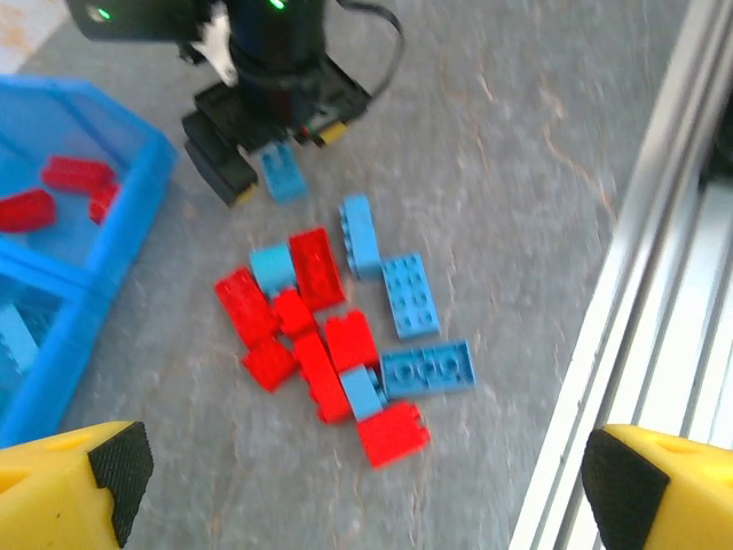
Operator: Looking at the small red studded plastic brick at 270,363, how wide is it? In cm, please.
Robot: 3.4
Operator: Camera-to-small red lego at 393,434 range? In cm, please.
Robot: 29.5
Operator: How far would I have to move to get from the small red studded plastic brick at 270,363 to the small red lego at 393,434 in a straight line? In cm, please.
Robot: 10.6
